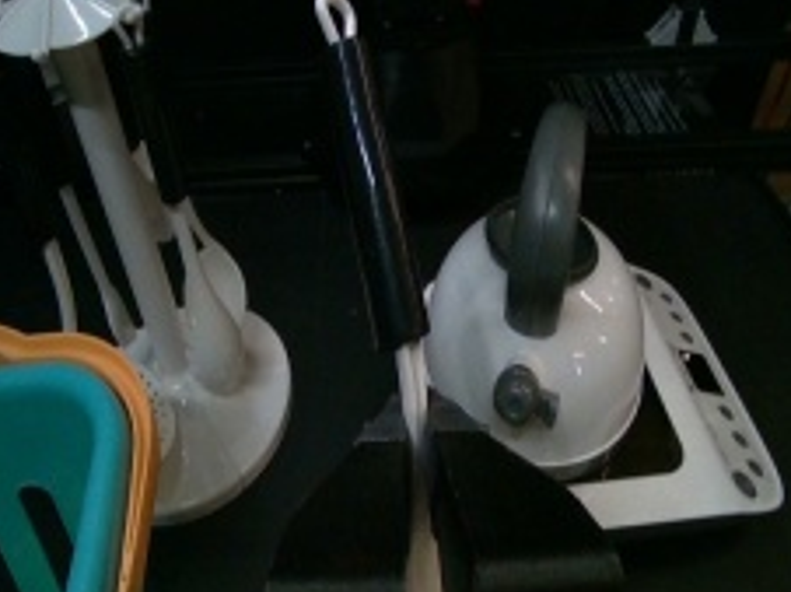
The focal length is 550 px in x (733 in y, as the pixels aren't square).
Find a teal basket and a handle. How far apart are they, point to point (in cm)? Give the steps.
Teal basket: pixel (33, 457), depth ≈ 21.0 cm
Handle: pixel (540, 246), depth ≈ 23.2 cm
Gap in the image plane ≈ 21.2 cm
Depth gap = 23.2 - 21.0 = 2.2 cm
Total distance = sqrt(gap in the image plane^2 + depth gap^2) = sqrt(21.2^2 + 2.2^2) = 21.3 cm
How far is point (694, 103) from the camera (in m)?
0.58
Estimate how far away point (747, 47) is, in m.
0.63
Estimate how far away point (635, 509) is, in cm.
27.1
